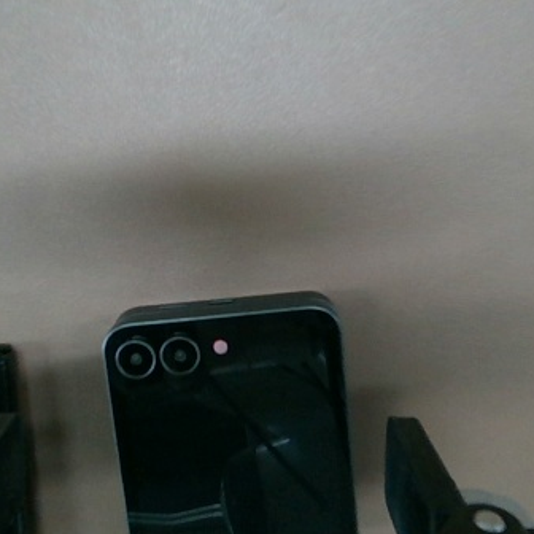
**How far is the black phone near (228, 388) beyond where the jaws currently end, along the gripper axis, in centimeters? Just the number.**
1.7

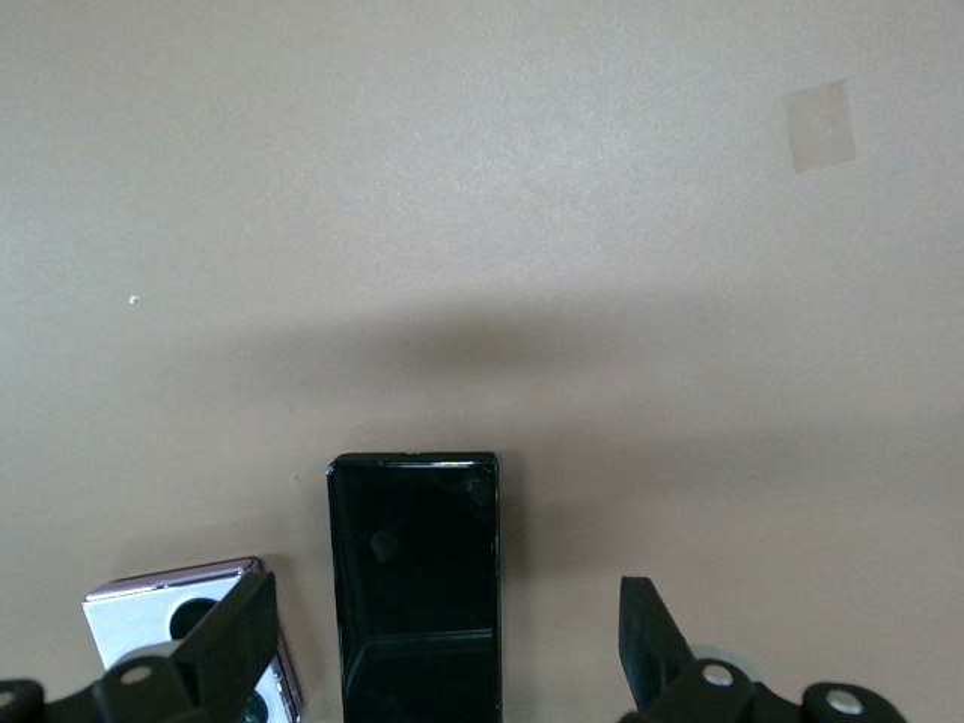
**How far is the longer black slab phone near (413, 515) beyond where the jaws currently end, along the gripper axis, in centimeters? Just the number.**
7.6

